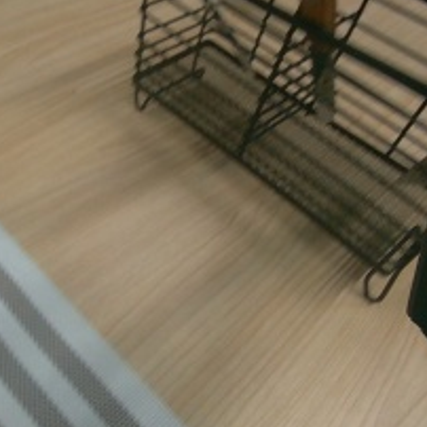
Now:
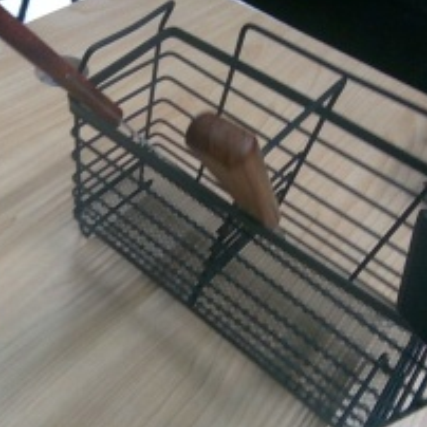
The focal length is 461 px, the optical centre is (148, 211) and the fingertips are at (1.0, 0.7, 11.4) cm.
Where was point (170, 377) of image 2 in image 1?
[213, 225]
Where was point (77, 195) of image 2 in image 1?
[139, 66]
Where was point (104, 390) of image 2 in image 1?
[152, 228]
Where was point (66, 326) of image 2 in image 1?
[120, 176]
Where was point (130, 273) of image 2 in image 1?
[180, 142]
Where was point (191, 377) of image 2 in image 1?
[231, 228]
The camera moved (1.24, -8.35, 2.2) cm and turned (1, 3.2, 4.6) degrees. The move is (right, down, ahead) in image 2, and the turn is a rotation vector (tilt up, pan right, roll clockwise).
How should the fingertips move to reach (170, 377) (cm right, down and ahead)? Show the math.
Same point in image 1: (213, 225)
Lens distortion: small
Corrected for the turn = (213, 225) rotated by (-1, -3.2, -4.6) degrees = (188, 229)
Disparity in y = 229 - 377 = -148 px
Pixels from centre = 229 - 211 = 18 px
Depth = (focal length × move down - pixels from centre × move ahead) / disparity = (461 × (-8.35) - 18 × 2.2) / (-148) = (-3849.35 - 39.6) / (-148) = -3888.95 / (-148) = 26.3 cm
Right of the camera = (x - centre x) × depth / focal length = (170 - 148) × 26.3 / 461 = 1.3 cm
Down from the camera = (y - centre y) × depth / focal length = (377 - 211) × 26.3 / 461 = 9.5 cm
Offset = (right, down, depth) - fingertips = (1.3, 9.5, 26.3) - (1.0, 0.7, 11.4) = (0.3, 8.8, 14.9) cm
Between the fingers? no
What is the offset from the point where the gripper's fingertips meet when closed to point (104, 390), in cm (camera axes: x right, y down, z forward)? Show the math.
Same point in image 1: (152, 228)
Lens distortion: small
Corrected for the turn = (152, 228) rotated by (-1, -3.2, -4.6) degrees = (128, 237)
Disparity in y = 237 - 390 = -153 px
Pixels from centre = 237 - 211 = 26 px
Depth = (focal length × move down - pixels from centre × move ahead) / disparity = (461 × (-8.35) - 26 × 2.2) / (-153) = (-3849.35 - 57.2) / (-153) = -3906.55 / (-153) = 25.5 cm
Right of the camera = (x - centre x) × depth / focal length = (104 - 148) × 25.5 / 461 = -2.4 cm
Down from the camera = (y - centre y) × depth / focal length = (390 - 211) × 25.5 / 461 = 9.9 cm
Offset = (right, down, depth) - fingertips = (-2.4, 9.9, 25.5) - (1.0, 0.7, 11.4) = (-3.4, 9.2, 14.1) cm
Between the fingers? no
